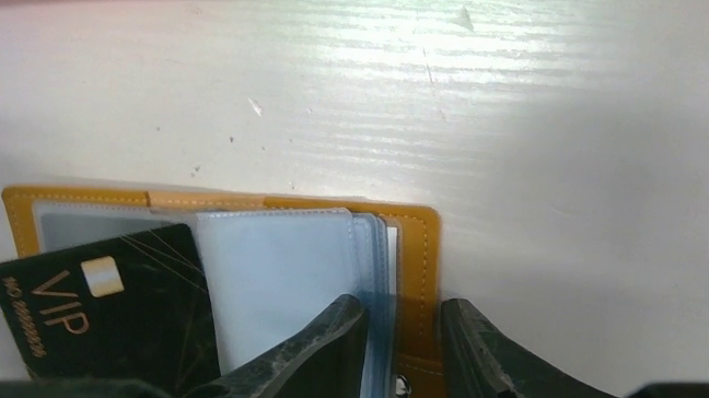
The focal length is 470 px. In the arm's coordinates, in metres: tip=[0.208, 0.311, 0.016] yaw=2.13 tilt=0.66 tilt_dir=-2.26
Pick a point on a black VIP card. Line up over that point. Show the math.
Black VIP card: pixel (104, 300)
Going straight down, the gripper lands at: (404, 308)
Gap right in the image ≈ -0.091 m
Gap up in the image ≈ 0.004 m
Image right, in the arm's axes = (cos(yaw), sin(yaw)) = (cos(2.13), sin(2.13)) = (-0.531, 0.848)
Image up, in the arm's axes = (-sin(yaw), cos(yaw)) = (-0.848, -0.531)
Move = gap right × image right + gap up × image up = -0.091 × (-0.531, 0.848) + 0.004 × (-0.848, -0.531) = (0.045, -0.079) m
Target = tip + move = (0.208, 0.311) + (0.045, -0.079) = (0.253, 0.232) m
Distance to move = √(0.045² + (-0.079)²) = 0.091 m
Lined up before moving (within 0.02 m)? 0.091 ≥ 0.02, so no
